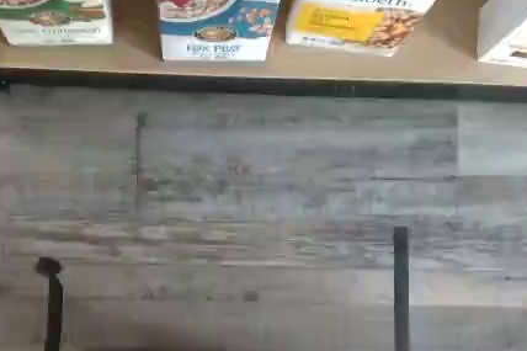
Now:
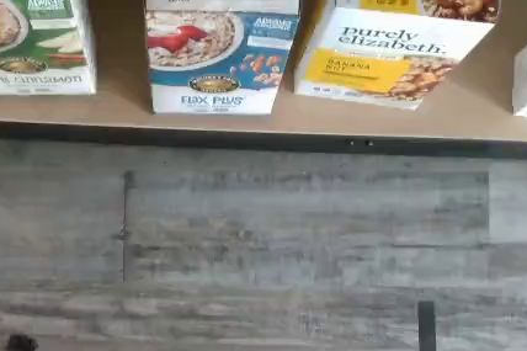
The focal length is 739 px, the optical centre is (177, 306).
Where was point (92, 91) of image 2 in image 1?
[109, 41]
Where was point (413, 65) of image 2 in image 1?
[385, 17]
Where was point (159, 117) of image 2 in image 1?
[167, 64]
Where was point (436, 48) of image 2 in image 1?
[403, 1]
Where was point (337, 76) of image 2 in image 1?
[322, 27]
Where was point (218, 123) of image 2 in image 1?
[219, 69]
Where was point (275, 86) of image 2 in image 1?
[267, 36]
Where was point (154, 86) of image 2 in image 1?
[163, 36]
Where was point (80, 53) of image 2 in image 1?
[100, 7]
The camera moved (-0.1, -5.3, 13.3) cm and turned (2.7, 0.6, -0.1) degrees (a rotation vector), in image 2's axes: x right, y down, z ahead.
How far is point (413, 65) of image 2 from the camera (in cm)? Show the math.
In image 1: (385, 17)
Lens distortion: small
Without the rotation = (385, 17) rotated by (-2.7, -0.6, 0.1) degrees = (374, 58)
Disparity in x = 374 - 413 = -39 px
Pixels from centre = 374 - 177 = 197 px
Depth = (focal length * move right - pixels from centre * move ahead) / disparity = (739 * (-0.1) - 197 * 13.3) / (-39) = (-73.9 - 2620.1) / (-39) = -2694 / (-39) = 69.1 cm
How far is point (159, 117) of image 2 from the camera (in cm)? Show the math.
In image 1: (167, 64)
Lens distortion: small
Without the rotation = (167, 64) rotated by (-2.7, -0.6, 0.1) degrees = (160, 102)
Disparity in y = 102 - 117 = -15 px
Pixels from centre = 102 - 306 = -204 px
Depth = (focal length * move down - pixels from centre * move ahead) / disparity = (739 * (-5.3) - (-204) * 13.3) / (-15) = (-3916.7 - (-2713.2)) / (-15) = -1203.5 / (-15) = 80.2 cm
